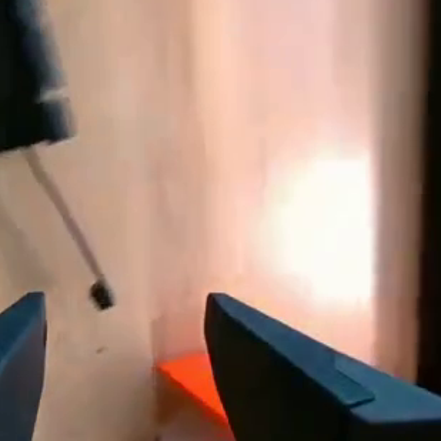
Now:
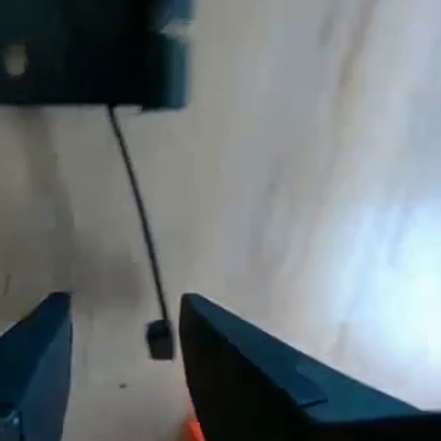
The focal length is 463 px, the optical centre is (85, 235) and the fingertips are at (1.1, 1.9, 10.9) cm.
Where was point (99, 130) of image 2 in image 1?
[23, 164]
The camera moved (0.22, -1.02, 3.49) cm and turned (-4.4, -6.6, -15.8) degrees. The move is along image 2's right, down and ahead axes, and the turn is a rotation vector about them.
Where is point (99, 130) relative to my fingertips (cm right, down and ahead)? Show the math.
Match in image 1: (23, 164)
Lens distortion: small
Without the rotation = (23, 164) rotated by (4.4, 6.6, 15.8) degrees = (102, 121)
Shift in y = 121 − 130 = -9 px, too small to triangulate
Depth by eye ≈ 10.0 cm
Right of the camera = (x − centre x) × depth ÷ focal length = (99 − 85) × 10.0 ÷ 463 = 0.3 cm
Down from the camera = (y − centre y) × depth ÷ focal length = (130 − 235) × 10.0 ÷ 463 = -2.3 cm
From the fingertips = (right, down, depth) − fingertips = (0.3, -2.3, 10.0) − (1.1, 1.9, 10.9) = (-0.8, -4.2, -0.9) cm
If I closed now, would that point be between the fingertips? no
